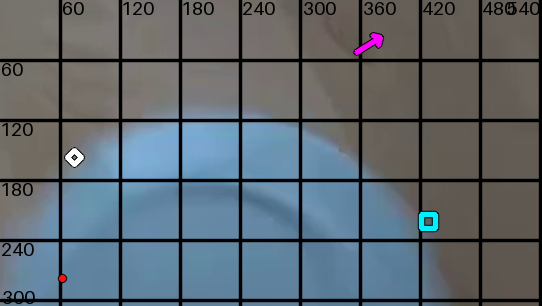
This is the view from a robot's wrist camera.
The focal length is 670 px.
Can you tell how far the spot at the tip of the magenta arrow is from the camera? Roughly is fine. 18 cm.
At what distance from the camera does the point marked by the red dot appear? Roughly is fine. 8 cm.
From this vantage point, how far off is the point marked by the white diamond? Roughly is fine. 18 cm.
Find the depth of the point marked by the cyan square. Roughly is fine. 17 cm.
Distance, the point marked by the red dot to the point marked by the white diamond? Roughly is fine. 11 cm.
